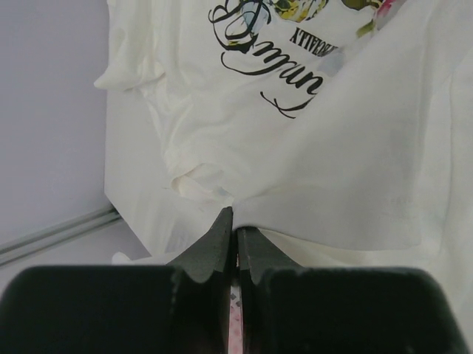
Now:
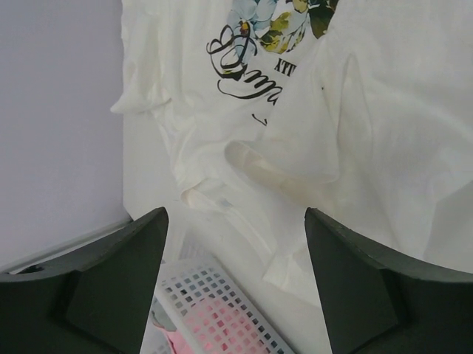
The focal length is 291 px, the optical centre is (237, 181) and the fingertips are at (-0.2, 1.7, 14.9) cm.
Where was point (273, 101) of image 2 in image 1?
[286, 77]
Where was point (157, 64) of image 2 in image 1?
[149, 33]
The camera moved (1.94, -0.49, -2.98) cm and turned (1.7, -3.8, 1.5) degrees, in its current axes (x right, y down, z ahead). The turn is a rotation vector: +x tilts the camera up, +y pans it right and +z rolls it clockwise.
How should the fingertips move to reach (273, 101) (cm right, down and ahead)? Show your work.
In image 1: (286, 77)
Lens distortion: small
Without the rotation = (286, 77) rotated by (-1.7, 3.8, -1.5) degrees = (303, 84)
Parallax in x = 303 - 273 = 30 px
Pixels from centre = 303 - 237 = 66 px
Depth = (focal length * move right - pixels from centre * move ahead) / parallax = (291 * 1.94 - 66 * (-2.98)) / 30 = (564.54 - (-196.68)) / 30 = 761.22 / 30 = 25.4 cm
Right of the camera = (x - centre x) * depth / focal length = (273 - 237) * 25.4 / 291 = 3.1 cm
Down from the camera = (y - centre y) * depth / focal length = (101 - 181) * 25.4 / 291 = -7.0 cm
From the fingertips = (right, down, depth) - fingertips = (3.1, -7.0, 25.4) - (-0.2, 1.7, 14.9) = (3.3, -8.7, 10.5) cm
Between the fingers? no
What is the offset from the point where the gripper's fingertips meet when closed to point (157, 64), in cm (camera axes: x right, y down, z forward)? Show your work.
In image 1: (149, 33)
Lens distortion: small
Without the rotation = (149, 33) rotated by (-1.7, 3.8, -1.5) degrees = (167, 48)
Parallax in y = 48 - 64 = -16 px
Pixels from centre = 48 - 181 = -133 px
Depth = (focal length * move down - pixels from centre * move ahead) / parallax = (291 * (-0.49) - (-133) * (-2.98)) / (-16) = (-142.59 - 396.34) / (-16) = -538.93 / (-16) = 33.7 cm
Right of the camera ~ -9.4 cm
Down from the camera ~ -13.7 cm
From the fingertips = (right, down, depth) - fingertips = (-9.4, -13.7, 33.7) - (-0.2, 1.7, 14.9) = (-9.2, -15.4, 18.8) cm
Between the fingers? no
